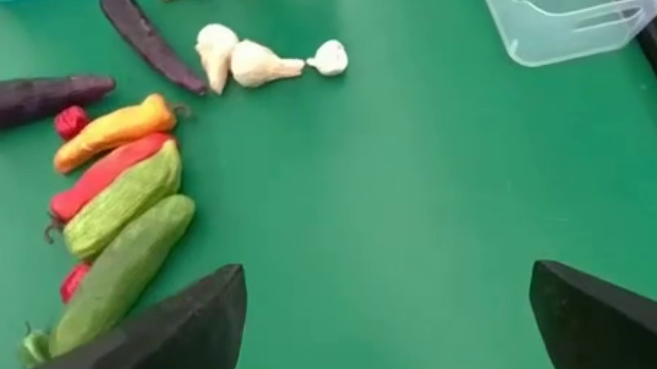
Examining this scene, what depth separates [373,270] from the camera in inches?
15.82

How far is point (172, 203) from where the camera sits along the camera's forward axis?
40.4 centimetres

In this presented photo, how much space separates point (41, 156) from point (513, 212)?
46.2 centimetres

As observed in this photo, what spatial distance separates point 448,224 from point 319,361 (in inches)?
6.38

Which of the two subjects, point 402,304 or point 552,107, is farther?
point 552,107

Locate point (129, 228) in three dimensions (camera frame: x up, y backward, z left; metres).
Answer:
(-0.037, -0.391, 0.167)

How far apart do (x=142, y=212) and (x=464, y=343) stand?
29.4 centimetres

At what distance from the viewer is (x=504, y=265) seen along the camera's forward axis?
39.4 cm

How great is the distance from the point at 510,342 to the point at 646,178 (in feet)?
0.652

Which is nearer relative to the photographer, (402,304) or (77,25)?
(402,304)

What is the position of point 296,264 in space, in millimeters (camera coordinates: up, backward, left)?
(-71, -410, 28)

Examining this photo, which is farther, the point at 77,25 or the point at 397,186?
the point at 77,25

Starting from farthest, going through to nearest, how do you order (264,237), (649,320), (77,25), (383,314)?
(77,25) > (264,237) > (383,314) > (649,320)

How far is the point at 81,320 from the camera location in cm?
36.4

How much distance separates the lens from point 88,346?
0.067 m

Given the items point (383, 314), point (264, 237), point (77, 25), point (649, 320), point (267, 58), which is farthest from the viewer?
point (77, 25)

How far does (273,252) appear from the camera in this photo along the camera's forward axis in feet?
1.364

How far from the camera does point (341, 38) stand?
1.648 ft

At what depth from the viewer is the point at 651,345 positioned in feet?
0.220

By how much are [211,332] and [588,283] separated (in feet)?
0.236

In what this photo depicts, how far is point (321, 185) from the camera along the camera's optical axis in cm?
43.7

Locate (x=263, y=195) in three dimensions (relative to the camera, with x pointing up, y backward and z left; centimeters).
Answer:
(-1.1, -43.8, 6.1)

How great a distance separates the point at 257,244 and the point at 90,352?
35.7cm
